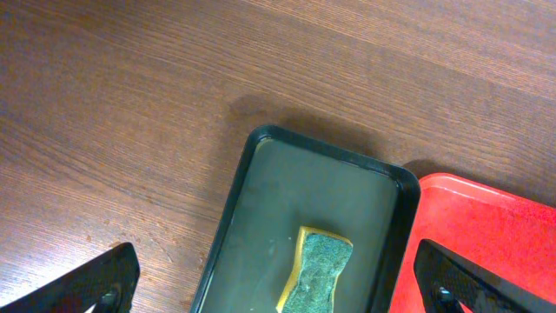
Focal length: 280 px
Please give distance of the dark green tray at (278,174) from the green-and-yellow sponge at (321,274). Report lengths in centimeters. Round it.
Approximately 12 centimeters.

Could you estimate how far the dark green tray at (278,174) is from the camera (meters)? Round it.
Looks like 0.32 meters.

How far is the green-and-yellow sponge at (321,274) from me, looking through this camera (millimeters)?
It's roughly 288 millimeters from the lens.

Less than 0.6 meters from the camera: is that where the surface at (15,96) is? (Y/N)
Y

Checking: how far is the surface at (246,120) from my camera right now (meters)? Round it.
0.34 meters from the camera.

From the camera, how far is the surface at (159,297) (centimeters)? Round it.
31 centimeters or so.

